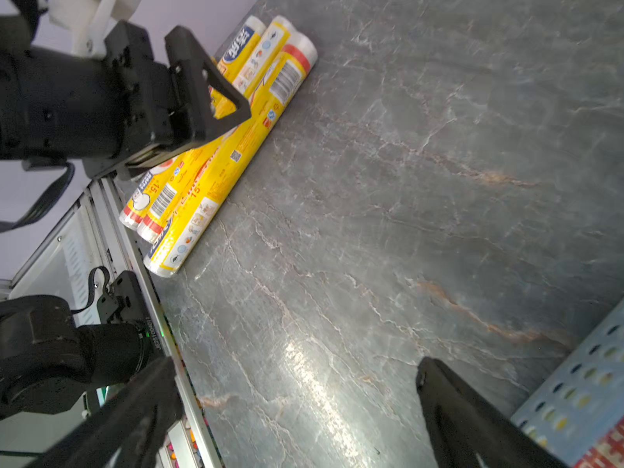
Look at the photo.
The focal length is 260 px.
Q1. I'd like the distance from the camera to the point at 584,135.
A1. 21.4 centimeters

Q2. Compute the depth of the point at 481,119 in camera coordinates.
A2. 24.1 centimeters

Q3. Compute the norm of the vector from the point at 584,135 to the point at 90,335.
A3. 46.6 centimeters

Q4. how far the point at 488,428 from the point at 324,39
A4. 37.8 centimeters

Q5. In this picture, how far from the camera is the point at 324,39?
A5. 32.8 centimeters

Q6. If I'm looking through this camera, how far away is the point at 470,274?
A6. 21.5 centimeters

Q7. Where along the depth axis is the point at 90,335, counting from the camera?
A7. 25.3 centimeters

